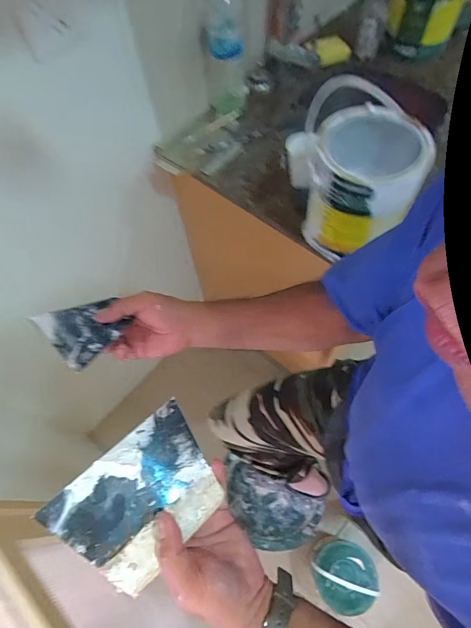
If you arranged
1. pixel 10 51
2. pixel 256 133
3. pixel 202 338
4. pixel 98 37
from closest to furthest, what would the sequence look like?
pixel 202 338 → pixel 10 51 → pixel 98 37 → pixel 256 133

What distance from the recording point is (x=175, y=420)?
13.95 inches

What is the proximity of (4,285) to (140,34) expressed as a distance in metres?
0.616

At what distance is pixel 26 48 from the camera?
1.998ft

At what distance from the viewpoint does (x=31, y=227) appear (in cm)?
84.5

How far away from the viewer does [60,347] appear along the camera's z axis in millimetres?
375

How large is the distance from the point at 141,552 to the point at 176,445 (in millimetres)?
87

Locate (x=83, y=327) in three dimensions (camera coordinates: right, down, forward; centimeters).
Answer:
(-16.5, 1.5, 39.9)

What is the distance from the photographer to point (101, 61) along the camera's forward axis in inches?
28.73

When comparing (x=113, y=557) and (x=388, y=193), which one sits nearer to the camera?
(x=113, y=557)

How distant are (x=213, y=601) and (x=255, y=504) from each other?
2.612ft

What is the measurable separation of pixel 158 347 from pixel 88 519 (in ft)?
0.623

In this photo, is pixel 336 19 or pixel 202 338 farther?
pixel 336 19

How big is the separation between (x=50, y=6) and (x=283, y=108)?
57.0cm

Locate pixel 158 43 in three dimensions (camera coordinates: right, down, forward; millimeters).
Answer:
(-163, -573, 776)

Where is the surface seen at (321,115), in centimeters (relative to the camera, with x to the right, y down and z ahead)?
(13.8, -31.7, 58.6)

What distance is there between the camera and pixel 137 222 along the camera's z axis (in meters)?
0.946

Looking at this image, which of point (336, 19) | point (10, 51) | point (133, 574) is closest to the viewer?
point (133, 574)

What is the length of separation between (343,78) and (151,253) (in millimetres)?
633

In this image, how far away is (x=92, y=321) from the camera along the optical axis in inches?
16.01

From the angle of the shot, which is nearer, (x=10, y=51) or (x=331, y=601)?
(x=10, y=51)

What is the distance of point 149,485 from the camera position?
324 millimetres

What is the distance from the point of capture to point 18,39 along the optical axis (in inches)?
23.26
